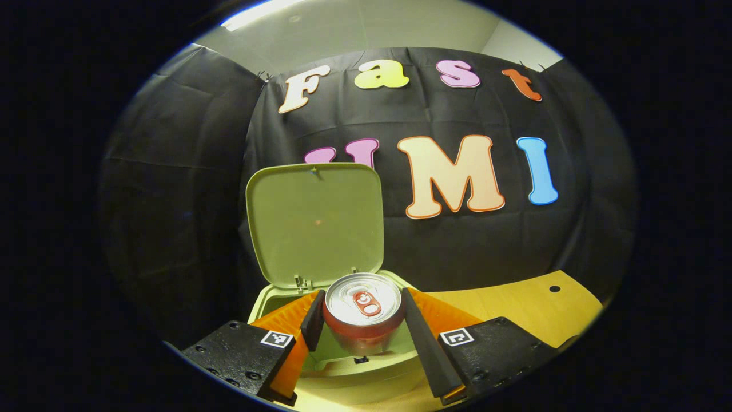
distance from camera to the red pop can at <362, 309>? 11.0 cm.
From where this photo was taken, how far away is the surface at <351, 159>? 61.6 cm.
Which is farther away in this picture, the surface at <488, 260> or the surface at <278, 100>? The surface at <278, 100>.
